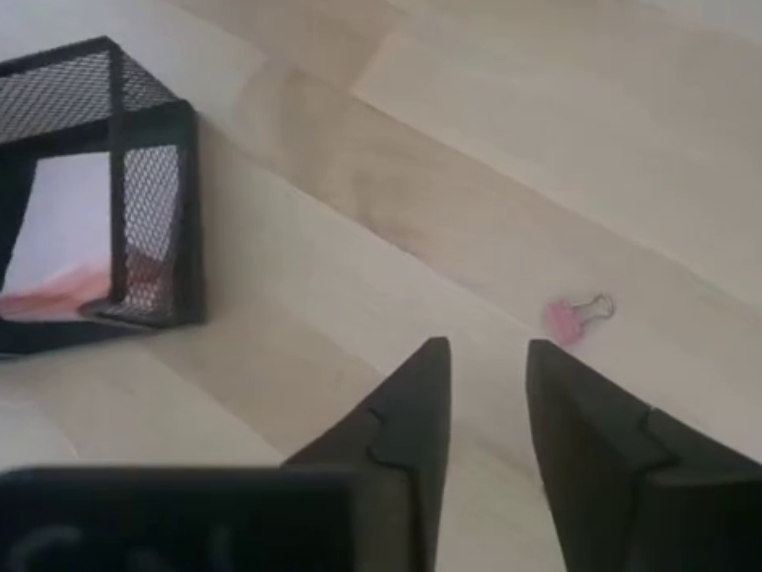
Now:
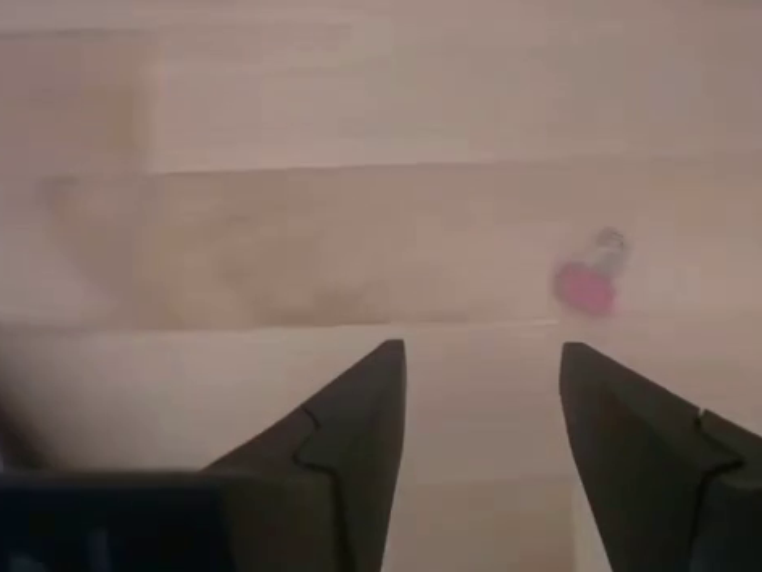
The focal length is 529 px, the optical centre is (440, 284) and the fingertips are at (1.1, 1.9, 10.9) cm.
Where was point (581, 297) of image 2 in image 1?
[558, 326]
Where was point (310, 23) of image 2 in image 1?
[503, 54]
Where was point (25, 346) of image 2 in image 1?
[224, 151]
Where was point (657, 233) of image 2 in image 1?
[637, 317]
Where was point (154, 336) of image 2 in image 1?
[294, 188]
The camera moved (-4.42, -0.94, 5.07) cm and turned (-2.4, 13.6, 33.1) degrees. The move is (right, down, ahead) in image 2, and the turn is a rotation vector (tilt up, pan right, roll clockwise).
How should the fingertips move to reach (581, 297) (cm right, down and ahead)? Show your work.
Match in image 1: (558, 326)
Lens distortion: small
Without the rotation = (558, 326) rotated by (2.4, -13.6, -33.1) degrees = (435, 270)
Parallax in x = 435 - 581 = -146 px
Pixels from centre = 435 - 440 = -5 px
Depth = (focal length * move right - pixels from centre * move ahead) / parallax = (529 * (-4.42) - (-5) * 5.07) / (-146) = (-2338.18 - (-25.35)) / (-146) = -2312.83 / (-146) = 15.8 cm
Right of the camera = (x - centre x) * depth / focal length = (581 - 440) * 15.8 / 529 = 4.2 cm
Down from the camera = (y - centre y) * depth / focal length = (297 - 284) * 15.8 / 529 = 0.4 cm
Offset = (right, down, depth) - fingertips = (4.2, 0.4, 15.8) - (1.1, 1.9, 10.9) = (3.1, -1.5, 4.9) cm
Would closing now pinch that exact spot? no
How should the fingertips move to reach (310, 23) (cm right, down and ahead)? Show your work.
Match in image 1: (503, 54)
Lens distortion: small
Without the rotation = (503, 54) rotated by (2.4, -13.6, -33.1) degrees = (234, 60)
Parallax in x = 234 - 310 = -76 px
Pixels from centre = 234 - 440 = -206 px
Depth = (focal length * move right - pixels from centre * move ahead) / parallax = (529 * (-4.42) - (-206) * 5.07) / (-76) = (-2338.18 - (-1044.42)) / (-76) = -1293.76 / (-76) = 17.0 cm
Right of the camera = (x - centre x) * depth / focal length = (310 - 440) * 17.0 / 529 = -4.2 cm
Down from the camera = (y - centre y) * depth / focal length = (23 - 284) * 17.0 / 529 = -8.4 cm
Offset = (right, down, depth) - fingertips = (-4.2, -8.4, 17.0) - (1.1, 1.9, 10.9) = (-5.3, -10.3, 6.1) cm
Would closing now pinch that exact spot? no
